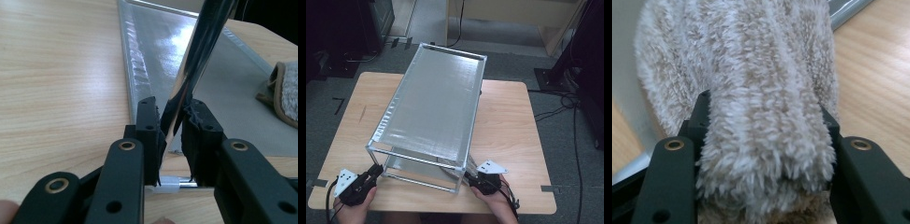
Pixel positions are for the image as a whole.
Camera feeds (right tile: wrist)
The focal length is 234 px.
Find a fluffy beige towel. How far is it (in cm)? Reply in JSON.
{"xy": [744, 47], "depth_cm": 8.8}
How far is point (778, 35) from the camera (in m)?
0.092
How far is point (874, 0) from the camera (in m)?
0.177
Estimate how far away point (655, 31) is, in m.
0.124
